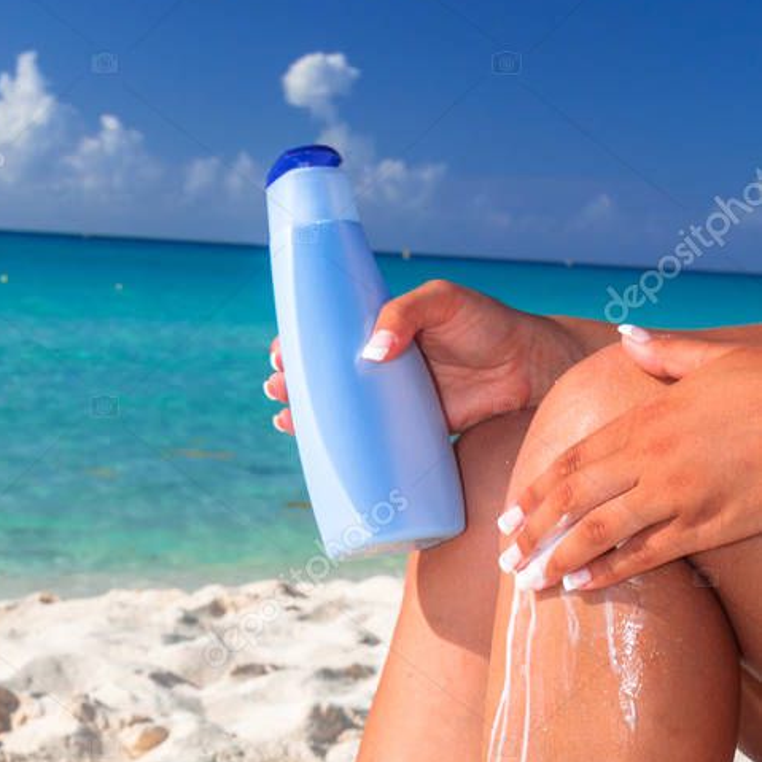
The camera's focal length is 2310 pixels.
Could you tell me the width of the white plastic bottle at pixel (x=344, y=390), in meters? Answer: Approximately 0.064m.
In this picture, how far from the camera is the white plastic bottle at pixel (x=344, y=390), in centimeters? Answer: Approximately 106.8cm.
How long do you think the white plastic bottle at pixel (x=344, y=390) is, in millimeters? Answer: Approximately 190mm.
